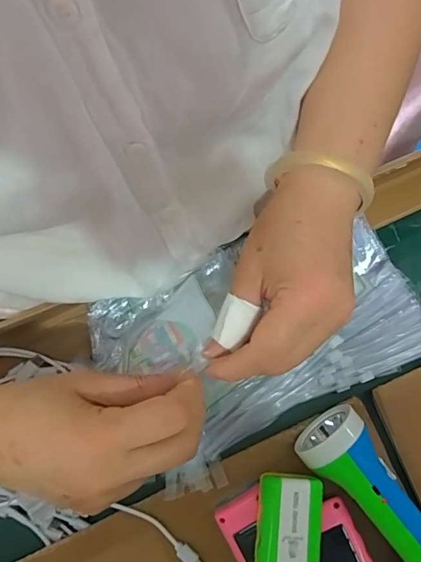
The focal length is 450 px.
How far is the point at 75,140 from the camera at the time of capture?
221 millimetres

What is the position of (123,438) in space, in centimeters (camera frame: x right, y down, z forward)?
(-4.4, 8.1, 22.8)

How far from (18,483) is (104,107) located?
0.646ft

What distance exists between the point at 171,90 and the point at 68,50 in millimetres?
51

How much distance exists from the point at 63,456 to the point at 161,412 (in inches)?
2.06

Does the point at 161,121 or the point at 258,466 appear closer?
the point at 161,121

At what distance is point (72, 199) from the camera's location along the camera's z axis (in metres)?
0.251

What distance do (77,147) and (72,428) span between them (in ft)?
0.454

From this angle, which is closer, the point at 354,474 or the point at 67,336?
the point at 354,474

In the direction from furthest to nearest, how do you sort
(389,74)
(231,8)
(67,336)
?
(67,336) → (389,74) → (231,8)

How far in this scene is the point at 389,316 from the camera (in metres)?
0.369

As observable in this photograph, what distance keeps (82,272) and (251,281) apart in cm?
14.2

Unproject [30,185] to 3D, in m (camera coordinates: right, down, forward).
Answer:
(-0.086, -0.046, 0.228)

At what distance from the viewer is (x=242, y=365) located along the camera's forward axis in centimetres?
23.5

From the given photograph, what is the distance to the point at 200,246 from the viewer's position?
32.0 centimetres

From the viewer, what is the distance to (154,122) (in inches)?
9.58

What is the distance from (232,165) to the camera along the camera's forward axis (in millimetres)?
339

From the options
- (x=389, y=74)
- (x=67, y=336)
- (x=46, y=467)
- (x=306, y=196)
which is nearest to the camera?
(x=46, y=467)

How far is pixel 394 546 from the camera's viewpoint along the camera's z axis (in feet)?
0.984

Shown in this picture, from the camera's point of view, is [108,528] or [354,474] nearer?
[354,474]

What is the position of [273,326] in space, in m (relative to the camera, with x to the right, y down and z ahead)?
(0.033, 0.024, 0.230)

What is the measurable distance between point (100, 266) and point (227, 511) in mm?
201

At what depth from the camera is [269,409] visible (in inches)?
14.04
